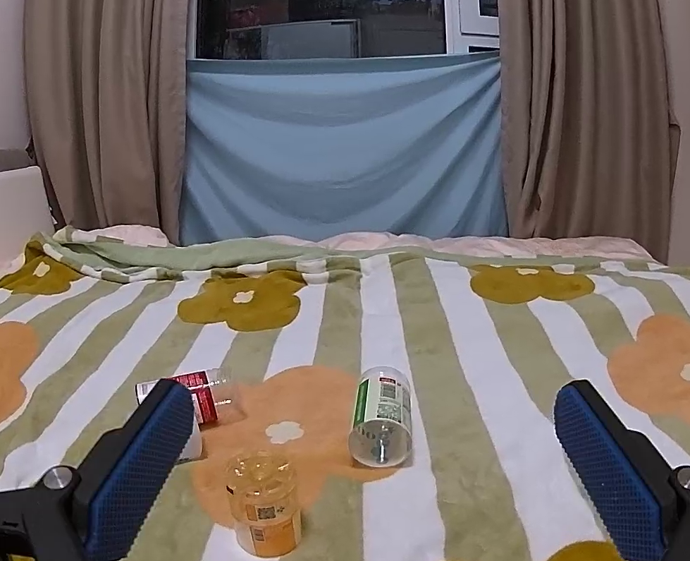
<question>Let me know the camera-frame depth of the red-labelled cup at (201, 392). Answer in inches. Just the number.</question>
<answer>18.1</answer>
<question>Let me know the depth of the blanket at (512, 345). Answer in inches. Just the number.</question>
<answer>23.0</answer>
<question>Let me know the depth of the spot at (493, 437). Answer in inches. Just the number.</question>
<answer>16.5</answer>
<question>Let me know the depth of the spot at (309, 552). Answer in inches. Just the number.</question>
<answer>11.7</answer>
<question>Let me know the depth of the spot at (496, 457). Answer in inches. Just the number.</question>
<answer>15.3</answer>
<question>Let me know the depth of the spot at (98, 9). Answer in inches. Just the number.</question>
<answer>44.9</answer>
